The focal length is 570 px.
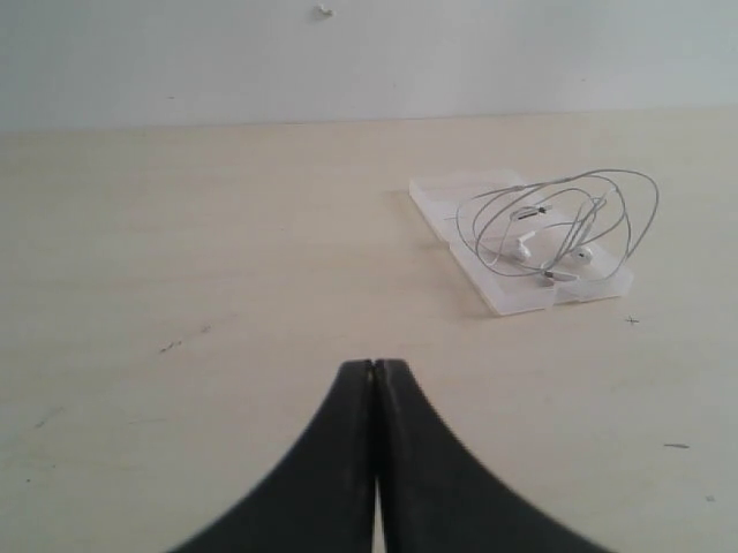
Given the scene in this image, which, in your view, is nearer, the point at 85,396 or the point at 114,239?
the point at 85,396

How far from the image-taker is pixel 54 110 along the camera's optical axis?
59.7 cm

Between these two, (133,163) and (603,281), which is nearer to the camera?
(603,281)

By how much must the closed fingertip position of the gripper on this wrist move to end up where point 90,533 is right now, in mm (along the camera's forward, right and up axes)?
(144, -129, -98)

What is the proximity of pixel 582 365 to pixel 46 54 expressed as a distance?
0.561 meters

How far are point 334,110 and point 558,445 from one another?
0.467 metres

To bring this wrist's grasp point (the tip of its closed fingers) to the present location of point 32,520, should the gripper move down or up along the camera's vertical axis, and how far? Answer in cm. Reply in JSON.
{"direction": "down", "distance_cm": 9.4}

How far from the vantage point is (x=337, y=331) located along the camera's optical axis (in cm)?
38.3

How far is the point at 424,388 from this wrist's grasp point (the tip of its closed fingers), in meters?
0.235

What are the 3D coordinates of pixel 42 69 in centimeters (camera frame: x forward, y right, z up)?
(57.0, -32.3, 18.0)

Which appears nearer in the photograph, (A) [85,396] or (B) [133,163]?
(A) [85,396]

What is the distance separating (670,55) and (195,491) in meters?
0.751

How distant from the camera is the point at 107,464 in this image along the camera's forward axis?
0.292 metres

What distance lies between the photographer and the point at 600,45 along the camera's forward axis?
701 mm

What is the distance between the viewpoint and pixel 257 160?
1.904ft

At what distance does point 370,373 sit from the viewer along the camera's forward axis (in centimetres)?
10.8

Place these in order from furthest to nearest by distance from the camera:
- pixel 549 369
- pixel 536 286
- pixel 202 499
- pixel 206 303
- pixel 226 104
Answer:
pixel 226 104, pixel 536 286, pixel 206 303, pixel 549 369, pixel 202 499

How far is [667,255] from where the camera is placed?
0.483m

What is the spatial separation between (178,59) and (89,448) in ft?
1.397

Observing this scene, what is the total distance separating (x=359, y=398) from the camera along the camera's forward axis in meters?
0.097

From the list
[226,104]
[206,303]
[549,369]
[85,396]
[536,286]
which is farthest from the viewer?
[226,104]

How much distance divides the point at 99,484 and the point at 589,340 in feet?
1.014

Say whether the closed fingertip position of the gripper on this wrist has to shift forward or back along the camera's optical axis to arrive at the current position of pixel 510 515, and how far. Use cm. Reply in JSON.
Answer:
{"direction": "back", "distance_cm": 5.5}

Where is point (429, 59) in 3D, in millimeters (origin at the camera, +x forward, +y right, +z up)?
(659, 73, 222)

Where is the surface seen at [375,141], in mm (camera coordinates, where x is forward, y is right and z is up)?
(637, 10, 123)

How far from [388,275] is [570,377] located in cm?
14.8

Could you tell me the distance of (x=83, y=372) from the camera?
34.0cm
